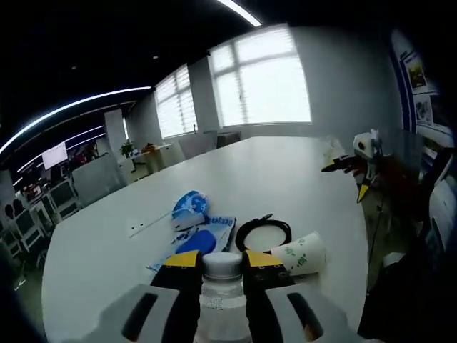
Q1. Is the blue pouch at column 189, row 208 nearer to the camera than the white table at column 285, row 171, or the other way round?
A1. The blue pouch.

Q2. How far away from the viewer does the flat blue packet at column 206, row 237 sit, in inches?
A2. Roughly 12.8 inches.

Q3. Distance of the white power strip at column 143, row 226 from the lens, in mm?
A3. Roughly 427 millimetres.

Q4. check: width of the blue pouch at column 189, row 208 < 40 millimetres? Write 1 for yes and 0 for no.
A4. 0

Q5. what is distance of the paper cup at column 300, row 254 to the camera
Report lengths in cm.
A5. Roughly 19.1 centimetres.

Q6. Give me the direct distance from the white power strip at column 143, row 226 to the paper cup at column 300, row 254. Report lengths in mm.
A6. Roughly 453 millimetres.

